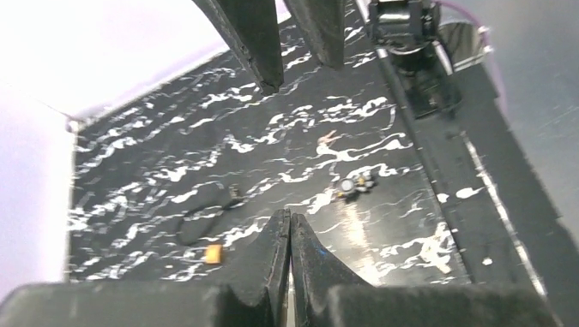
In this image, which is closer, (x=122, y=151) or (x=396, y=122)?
(x=396, y=122)

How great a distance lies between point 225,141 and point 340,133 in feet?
0.732

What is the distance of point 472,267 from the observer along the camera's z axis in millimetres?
444

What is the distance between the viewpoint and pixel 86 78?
2.777 ft

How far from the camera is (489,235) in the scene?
1.478 ft

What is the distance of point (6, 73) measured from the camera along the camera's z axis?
796 millimetres

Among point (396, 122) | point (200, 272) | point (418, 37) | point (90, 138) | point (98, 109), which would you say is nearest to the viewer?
point (418, 37)

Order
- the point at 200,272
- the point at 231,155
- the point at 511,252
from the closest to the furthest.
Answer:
the point at 511,252
the point at 200,272
the point at 231,155

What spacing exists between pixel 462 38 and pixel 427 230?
303 millimetres

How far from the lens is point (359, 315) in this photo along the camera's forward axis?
3.2cm

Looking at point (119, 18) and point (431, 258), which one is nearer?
point (431, 258)

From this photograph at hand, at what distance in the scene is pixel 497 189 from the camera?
466 millimetres

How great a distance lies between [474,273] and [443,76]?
286 mm

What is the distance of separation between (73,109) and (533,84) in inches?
38.06

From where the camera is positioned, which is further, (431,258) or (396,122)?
(396,122)

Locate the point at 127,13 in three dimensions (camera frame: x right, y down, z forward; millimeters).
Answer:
(-314, -291, 728)

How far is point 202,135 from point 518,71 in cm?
53.6

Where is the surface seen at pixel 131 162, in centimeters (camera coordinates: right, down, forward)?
(-32.9, -0.2, 77.8)

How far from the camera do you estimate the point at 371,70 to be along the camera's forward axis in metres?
0.615

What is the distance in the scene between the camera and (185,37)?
802 mm

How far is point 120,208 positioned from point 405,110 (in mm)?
569

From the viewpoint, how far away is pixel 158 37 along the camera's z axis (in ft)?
2.583

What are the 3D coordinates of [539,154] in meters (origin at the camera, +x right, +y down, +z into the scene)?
(0.317, -0.011, 0.460)
